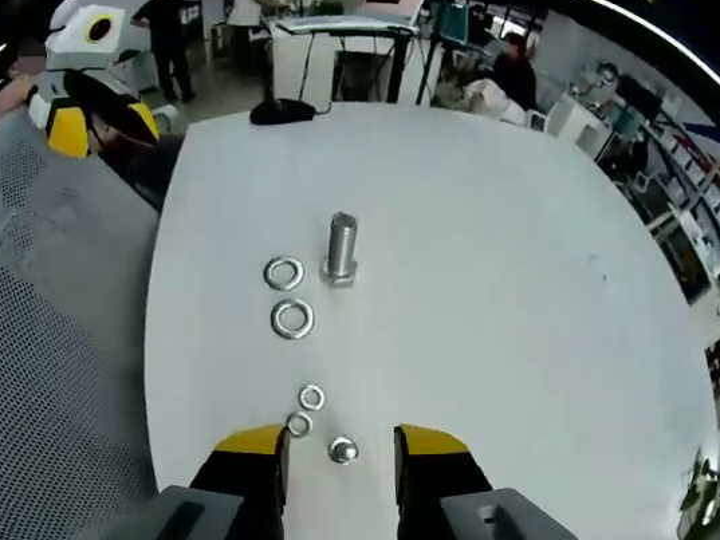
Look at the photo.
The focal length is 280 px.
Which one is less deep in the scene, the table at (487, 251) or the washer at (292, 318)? The washer
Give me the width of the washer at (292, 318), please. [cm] Roughly 3.5 cm
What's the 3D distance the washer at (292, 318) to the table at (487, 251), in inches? Roughly 9.0 in
